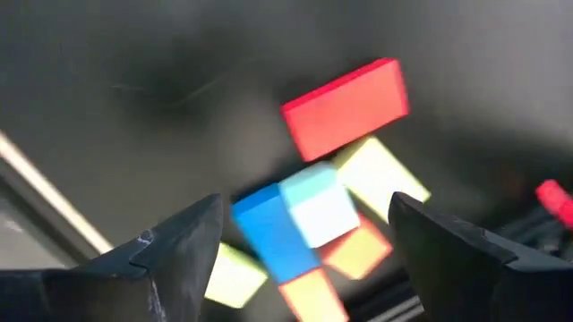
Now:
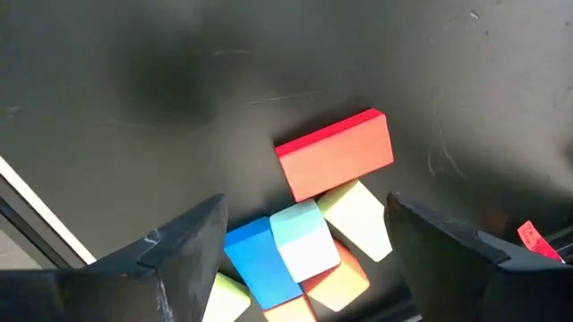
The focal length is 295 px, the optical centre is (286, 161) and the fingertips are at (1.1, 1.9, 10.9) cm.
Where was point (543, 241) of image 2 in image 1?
[567, 200]
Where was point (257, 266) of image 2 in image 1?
[269, 236]
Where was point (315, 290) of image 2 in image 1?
[333, 256]
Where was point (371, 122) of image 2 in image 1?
[384, 69]
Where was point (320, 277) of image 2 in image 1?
[337, 242]
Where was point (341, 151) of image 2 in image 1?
[352, 103]
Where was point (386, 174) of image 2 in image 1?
[399, 132]
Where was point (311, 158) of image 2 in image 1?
[320, 112]
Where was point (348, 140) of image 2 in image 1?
[360, 91]
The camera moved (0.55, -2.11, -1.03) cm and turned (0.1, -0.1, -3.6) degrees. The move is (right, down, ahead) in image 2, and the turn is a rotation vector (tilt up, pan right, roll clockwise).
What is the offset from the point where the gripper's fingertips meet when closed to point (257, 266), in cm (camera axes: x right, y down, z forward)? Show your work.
In image 1: (269, 236)
Lens distortion: small
Corrected for the turn = (269, 236) rotated by (-0.1, 0.1, 3.6) degrees = (265, 235)
Shift in y = 235 - 266 = -31 px
Pixels from centre = 235 - 161 = 74 px
Depth = (focal length * move down - pixels from centre * move ahead) / shift = (295 * (-2.11) - 74 * (-1.03)) / (-31) = (-622.45 - (-76.22)) / (-31) = -546.23 / (-31) = 17.6 cm
Right of the camera = (x - centre x) * depth / focal length = (257 - 286) * 17.6 / 295 = -1.7 cm
Down from the camera = (y - centre y) * depth / focal length = (266 - 161) * 17.6 / 295 = 6.3 cm
From the fingertips = (right, down, depth) - fingertips = (-1.7, 6.3, 17.6) - (1.1, 1.9, 10.9) = (-2.8, 4.4, 6.7) cm
Would the fingertips close on that exact spot? no
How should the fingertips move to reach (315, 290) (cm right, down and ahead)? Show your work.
In image 1: (333, 256)
Lens distortion: small
Corrected for the turn = (333, 256) rotated by (-0.1, 0.1, 3.6) degrees = (327, 259)
Shift in y = 259 - 290 = -31 px
Pixels from centre = 259 - 161 = 98 px
Depth = (focal length * move down - pixels from centre * move ahead) / shift = (295 * (-2.11) - 98 * (-1.03)) / (-31) = (-622.45 - (-100.94)) / (-31) = -521.51 / (-31) = 16.8 cm
Right of the camera = (x - centre x) * depth / focal length = (315 - 286) * 16.8 / 295 = 1.7 cm
Down from the camera = (y - centre y) * depth / focal length = (290 - 161) * 16.8 / 295 = 7.3 cm
From the fingertips = (right, down, depth) - fingertips = (1.7, 7.3, 16.8) - (1.1, 1.9, 10.9) = (0.6, 5.4, 5.9) cm
Would the fingertips close on that exact spot? no
